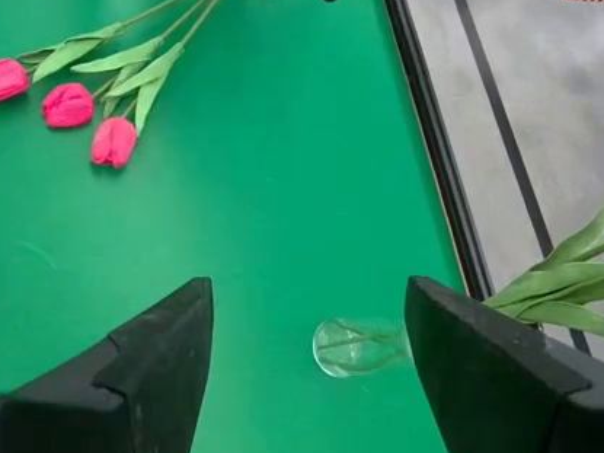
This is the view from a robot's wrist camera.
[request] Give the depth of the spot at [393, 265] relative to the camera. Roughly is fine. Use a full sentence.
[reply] The spot at [393, 265] lies at roughly 53 centimeters from the camera.
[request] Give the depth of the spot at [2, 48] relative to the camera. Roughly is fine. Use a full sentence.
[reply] The spot at [2, 48] lies at roughly 42 centimeters from the camera.
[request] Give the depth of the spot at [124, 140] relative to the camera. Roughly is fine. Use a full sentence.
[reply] The spot at [124, 140] lies at roughly 41 centimeters from the camera.
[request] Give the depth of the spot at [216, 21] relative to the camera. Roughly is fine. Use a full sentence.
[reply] The spot at [216, 21] lies at roughly 53 centimeters from the camera.
